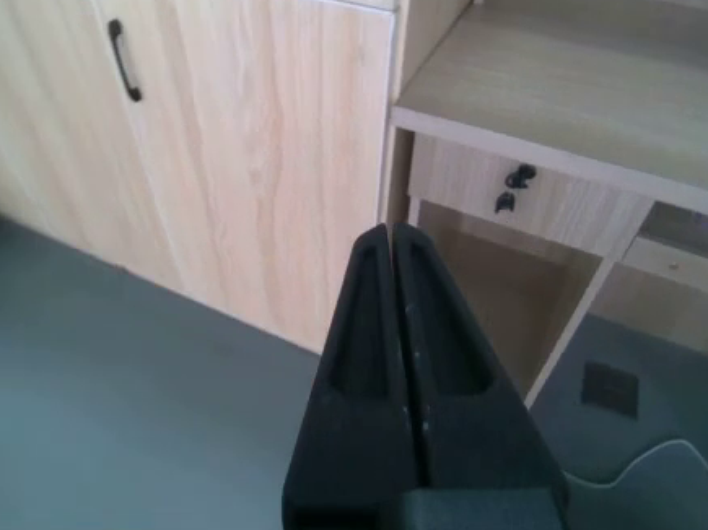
> the point at (562, 46) vs the point at (536, 169), which is further away
1) the point at (536, 169) 2) the point at (562, 46)
2
> What is the distance between the point at (201, 49) and the point at (536, 169), measured point to point?
1) 444 mm 2) 95 mm 3) 44 mm 4) 205 mm
1
> Which is the closer of the two, the point at (201, 49) or the point at (38, 117)?
1) the point at (201, 49) 2) the point at (38, 117)
1
> Find the distance between the point at (568, 213) and the point at (562, 46).
1) 142 mm 2) 254 mm 3) 453 mm
2
> i need the depth for the point at (75, 65)
1) 462 mm 2) 278 mm 3) 769 mm 4) 1279 mm
3
